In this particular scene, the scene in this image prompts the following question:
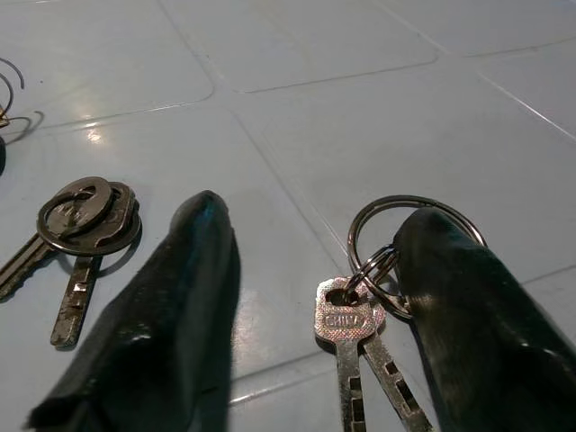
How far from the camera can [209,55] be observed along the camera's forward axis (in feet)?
0.561

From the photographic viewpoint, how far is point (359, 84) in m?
0.161

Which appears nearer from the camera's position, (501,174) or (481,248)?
(481,248)

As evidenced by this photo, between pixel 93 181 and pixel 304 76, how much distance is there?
0.098m

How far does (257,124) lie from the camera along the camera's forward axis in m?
0.141

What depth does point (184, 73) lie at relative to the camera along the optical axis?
0.161 meters

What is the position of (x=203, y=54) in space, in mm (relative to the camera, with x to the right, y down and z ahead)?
(-40, -74, 171)

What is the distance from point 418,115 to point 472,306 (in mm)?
99

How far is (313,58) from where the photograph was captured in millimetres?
173

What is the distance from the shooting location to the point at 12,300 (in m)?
0.094

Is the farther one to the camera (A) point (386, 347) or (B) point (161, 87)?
(B) point (161, 87)

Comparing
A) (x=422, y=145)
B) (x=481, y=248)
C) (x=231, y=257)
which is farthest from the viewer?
(x=422, y=145)

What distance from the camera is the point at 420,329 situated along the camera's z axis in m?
0.088

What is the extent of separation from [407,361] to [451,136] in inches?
3.57

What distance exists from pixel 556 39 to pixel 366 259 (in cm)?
18.3

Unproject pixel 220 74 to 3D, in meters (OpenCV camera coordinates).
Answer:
(-0.030, -0.061, 0.162)

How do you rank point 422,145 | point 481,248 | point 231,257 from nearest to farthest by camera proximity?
1. point 481,248
2. point 231,257
3. point 422,145

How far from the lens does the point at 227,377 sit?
0.085m

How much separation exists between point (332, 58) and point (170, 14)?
0.093m

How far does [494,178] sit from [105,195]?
128mm

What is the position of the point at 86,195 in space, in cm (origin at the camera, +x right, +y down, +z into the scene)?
(-6.2, -0.5, 11.1)

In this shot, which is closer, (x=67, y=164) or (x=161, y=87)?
(x=67, y=164)

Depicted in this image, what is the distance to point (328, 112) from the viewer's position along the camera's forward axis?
5.78 inches
